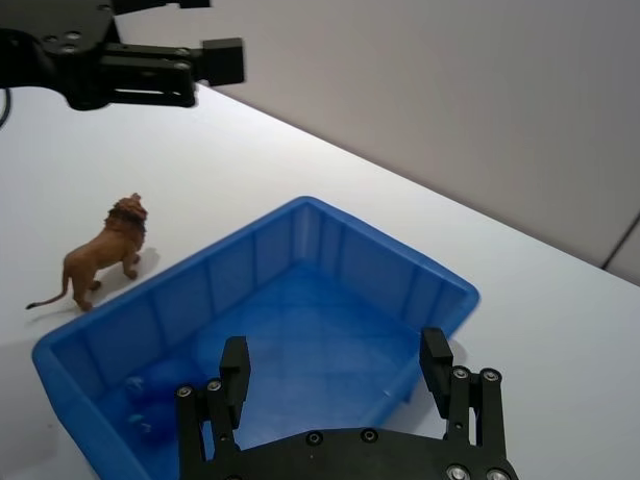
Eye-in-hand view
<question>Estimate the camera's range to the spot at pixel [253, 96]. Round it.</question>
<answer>I'd estimate 69 cm.</answer>
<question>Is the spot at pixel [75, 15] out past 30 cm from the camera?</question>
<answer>No</answer>
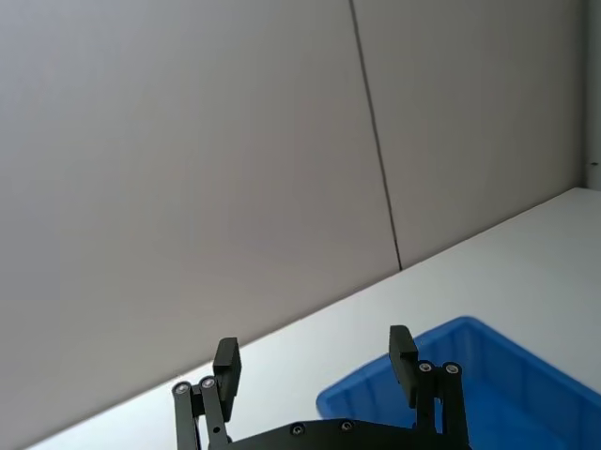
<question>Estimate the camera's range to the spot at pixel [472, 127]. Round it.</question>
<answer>I'd estimate 61 cm.</answer>
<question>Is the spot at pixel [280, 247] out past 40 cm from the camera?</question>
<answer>Yes</answer>
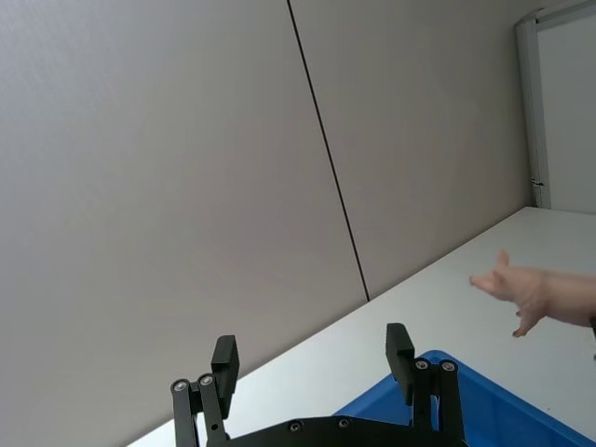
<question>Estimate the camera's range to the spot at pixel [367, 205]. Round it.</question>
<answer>I'd estimate 59 cm.</answer>
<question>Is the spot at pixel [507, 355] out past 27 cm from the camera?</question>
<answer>Yes</answer>
